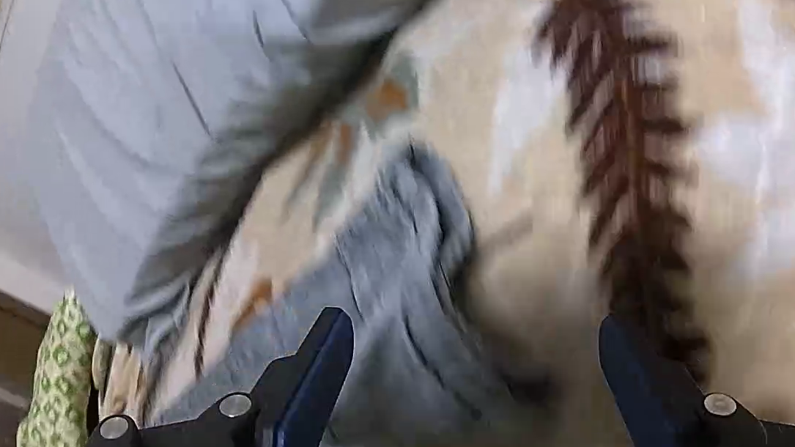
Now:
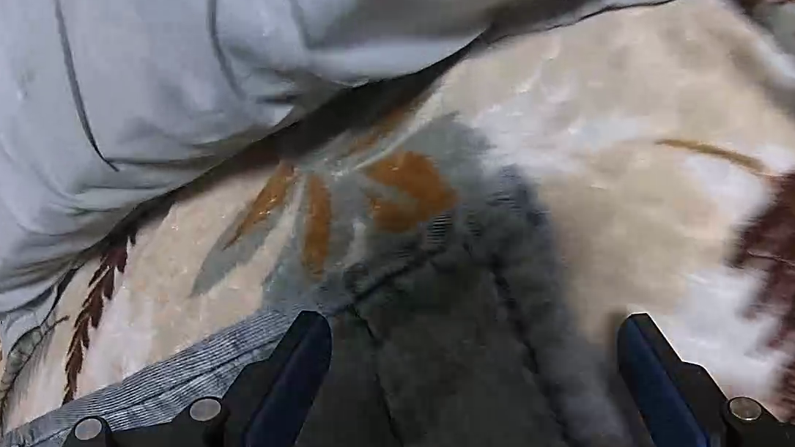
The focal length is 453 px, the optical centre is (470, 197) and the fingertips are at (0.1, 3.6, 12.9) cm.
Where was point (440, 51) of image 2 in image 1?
[386, 21]
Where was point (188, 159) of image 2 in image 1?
[266, 125]
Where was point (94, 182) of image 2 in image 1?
[211, 157]
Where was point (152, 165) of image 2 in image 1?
[244, 135]
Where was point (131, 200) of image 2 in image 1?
[236, 168]
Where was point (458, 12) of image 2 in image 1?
out of view
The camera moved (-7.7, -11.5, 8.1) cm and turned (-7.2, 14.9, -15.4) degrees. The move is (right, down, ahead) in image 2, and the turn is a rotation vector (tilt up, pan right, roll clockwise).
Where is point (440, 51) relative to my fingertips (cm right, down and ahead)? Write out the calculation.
Match in image 1: (386, 21)
Lens distortion: too large to triangulate
Depth by eye ≈ 16.0 cm
Right of the camera = (x - centre x) * depth / focal length = (440 - 470) * 16.0 / 453 = -1.1 cm
Down from the camera = (y - centre y) * depth / focal length = (51 - 197) * 16.0 / 453 = -5.2 cm
From the fingertips = (right, down, depth) - fingertips = (-1.1, -5.2, 16.0) - (0.1, 3.6, 12.9) = (-1.2, -8.8, 3.1) cm
Between the fingers? no
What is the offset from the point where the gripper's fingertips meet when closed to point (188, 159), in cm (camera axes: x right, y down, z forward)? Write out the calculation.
Match in image 1: (266, 125)
Lens distortion: too large to triangulate
Depth by eye ≈ 15.9 cm
Right of the camera ≈ -11.6 cm
Down from the camera ≈ -1.5 cm
From the fingertips = (right, down, depth) - fingertips = (-11.6, -1.5, 15.9) - (0.1, 3.6, 12.9) = (-11.7, -5.1, 3.0) cm
Between the fingers? no
